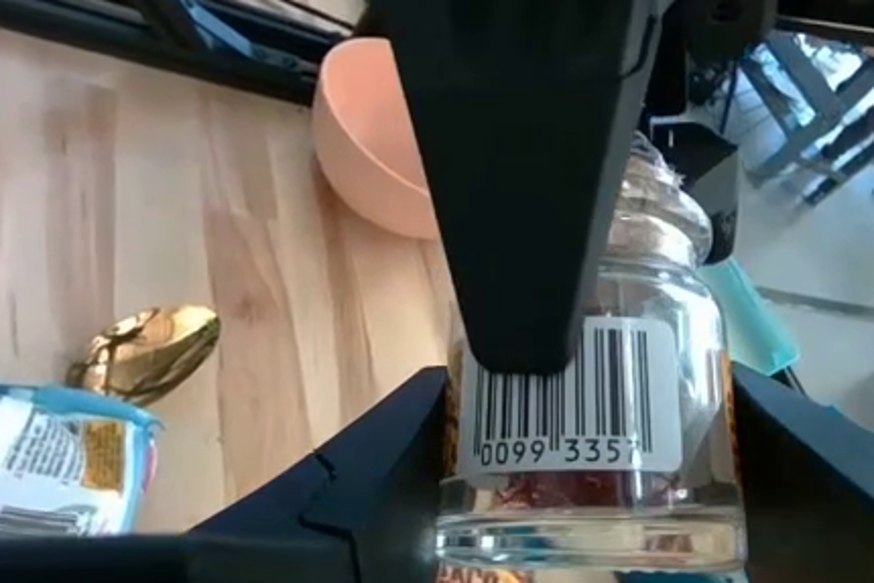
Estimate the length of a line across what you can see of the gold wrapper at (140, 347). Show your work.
Physical size ≈ 3.9 cm
Endpoints: (121, 321), (171, 388)
Size in pixels = √((171 - 121)² + (388 - 321)²) = 84 px
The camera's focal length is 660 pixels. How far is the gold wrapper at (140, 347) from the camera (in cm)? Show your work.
Distance = focal length × physical size / size in pixels = 660 × 3.9 / 84 = 30.6 cm
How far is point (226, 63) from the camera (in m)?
0.43
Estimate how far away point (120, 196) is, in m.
0.35
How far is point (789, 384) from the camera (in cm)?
61.0
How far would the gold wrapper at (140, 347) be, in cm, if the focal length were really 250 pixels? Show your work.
Distance = focal length × physical size / size in pixels = 250 × 3.9 / 84 = 11.6 cm
